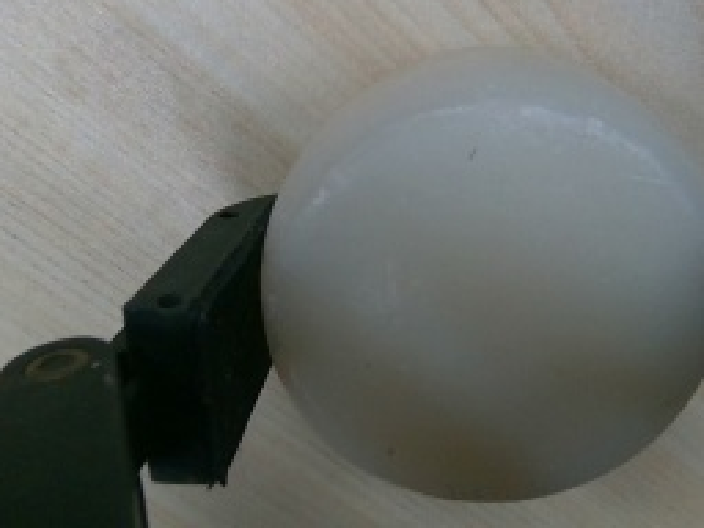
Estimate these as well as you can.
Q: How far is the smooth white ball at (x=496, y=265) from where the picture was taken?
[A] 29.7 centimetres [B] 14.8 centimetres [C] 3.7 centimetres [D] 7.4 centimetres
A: D
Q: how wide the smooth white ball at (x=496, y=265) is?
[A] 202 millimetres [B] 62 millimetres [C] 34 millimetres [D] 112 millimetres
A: B
